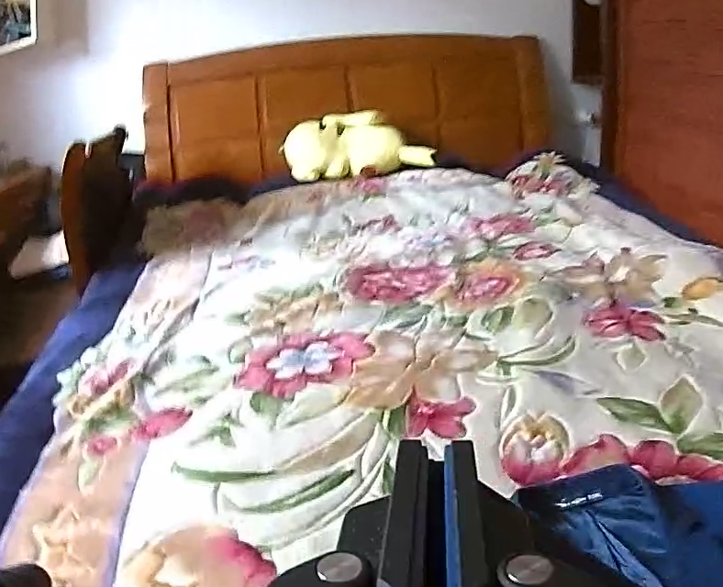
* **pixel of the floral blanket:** column 416, row 327
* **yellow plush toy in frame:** YES.
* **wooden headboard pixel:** column 351, row 89
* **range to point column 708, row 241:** 1.13 meters.
